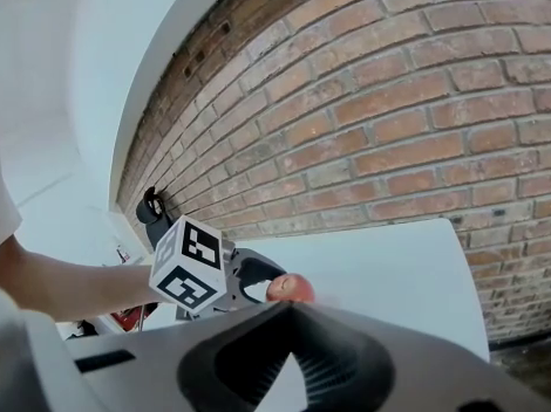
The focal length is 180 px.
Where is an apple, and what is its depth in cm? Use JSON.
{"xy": [294, 289], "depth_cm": 25.3}
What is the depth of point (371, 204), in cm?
40.2
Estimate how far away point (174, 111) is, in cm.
49.7
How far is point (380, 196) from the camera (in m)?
0.382
